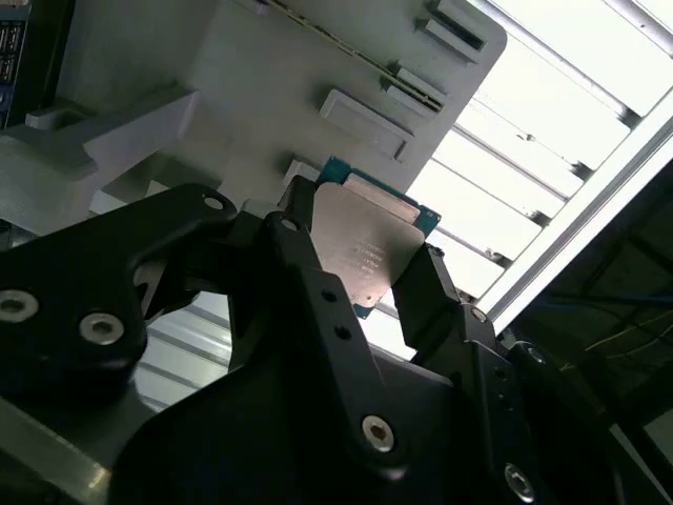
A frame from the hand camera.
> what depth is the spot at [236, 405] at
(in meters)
Looks like 0.07 metres.
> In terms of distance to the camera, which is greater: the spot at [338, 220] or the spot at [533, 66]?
The spot at [533, 66] is further.
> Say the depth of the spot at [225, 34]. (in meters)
Roughly 0.23 metres from the viewpoint.
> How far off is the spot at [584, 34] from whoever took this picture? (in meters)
Maybe 0.23 metres.
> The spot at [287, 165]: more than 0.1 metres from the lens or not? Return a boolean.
true
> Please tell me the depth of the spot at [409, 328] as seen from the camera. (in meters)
0.14 metres.
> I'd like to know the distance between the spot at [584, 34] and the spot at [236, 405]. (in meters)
Straight line: 0.27 metres.
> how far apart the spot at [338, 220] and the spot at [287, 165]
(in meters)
~0.14 metres
